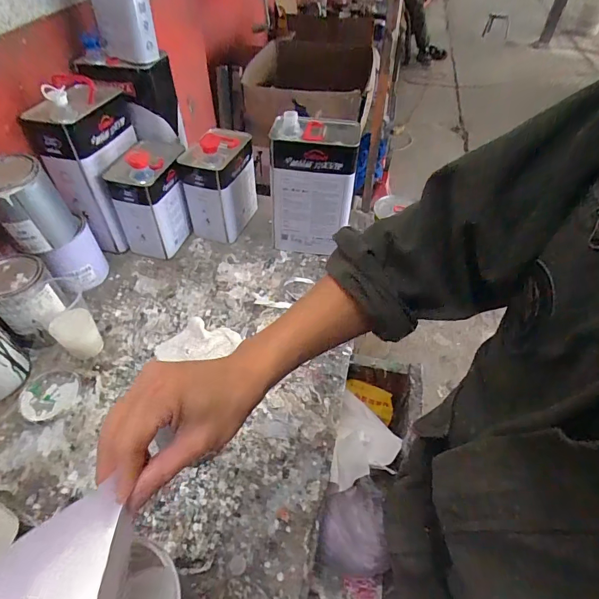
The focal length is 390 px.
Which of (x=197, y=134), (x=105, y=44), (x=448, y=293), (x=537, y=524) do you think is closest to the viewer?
(x=537, y=524)

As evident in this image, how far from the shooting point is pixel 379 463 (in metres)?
0.68

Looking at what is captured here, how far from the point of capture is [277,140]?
0.72 meters

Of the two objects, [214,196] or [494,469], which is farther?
[214,196]

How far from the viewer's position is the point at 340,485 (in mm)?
661

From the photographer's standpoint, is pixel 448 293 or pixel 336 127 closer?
pixel 448 293

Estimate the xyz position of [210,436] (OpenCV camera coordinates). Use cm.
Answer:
(-6.4, 9.7, 28.0)

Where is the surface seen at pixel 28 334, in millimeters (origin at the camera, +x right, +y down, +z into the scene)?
(-466, 61, 676)

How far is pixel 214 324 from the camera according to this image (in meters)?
0.74

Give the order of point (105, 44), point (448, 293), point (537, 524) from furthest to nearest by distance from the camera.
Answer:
point (105, 44), point (448, 293), point (537, 524)

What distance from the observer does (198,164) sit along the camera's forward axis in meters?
0.80

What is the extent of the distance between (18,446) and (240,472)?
1.110 ft

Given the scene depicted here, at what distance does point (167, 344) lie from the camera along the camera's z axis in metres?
0.70

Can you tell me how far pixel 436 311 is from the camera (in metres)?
0.37

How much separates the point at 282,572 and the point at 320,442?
171 mm

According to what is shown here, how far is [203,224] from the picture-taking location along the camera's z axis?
89.4 centimetres

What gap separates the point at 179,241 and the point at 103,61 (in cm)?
37.6

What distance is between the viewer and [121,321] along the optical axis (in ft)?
2.46

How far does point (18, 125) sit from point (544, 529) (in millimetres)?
898

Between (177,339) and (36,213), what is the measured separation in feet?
1.01

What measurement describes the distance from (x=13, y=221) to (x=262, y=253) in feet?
1.49

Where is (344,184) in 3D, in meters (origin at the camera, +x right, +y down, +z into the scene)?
(0.089, -0.227, 0.774)

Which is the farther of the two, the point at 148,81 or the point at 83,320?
the point at 148,81
